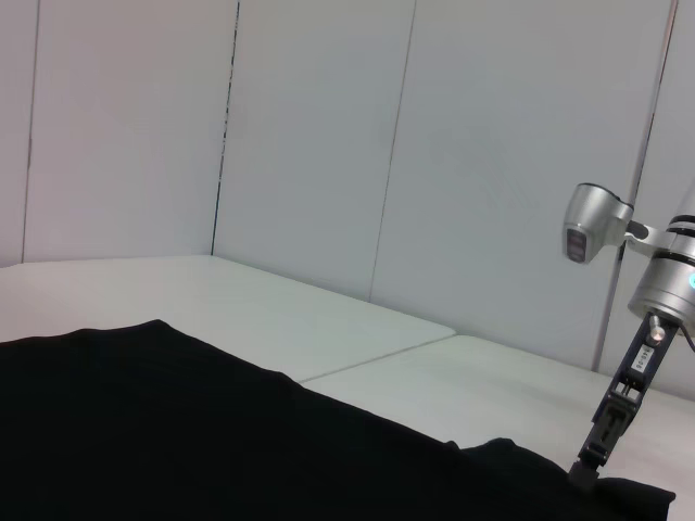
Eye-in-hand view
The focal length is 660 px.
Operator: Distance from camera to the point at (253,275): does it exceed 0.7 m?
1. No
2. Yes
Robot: 2
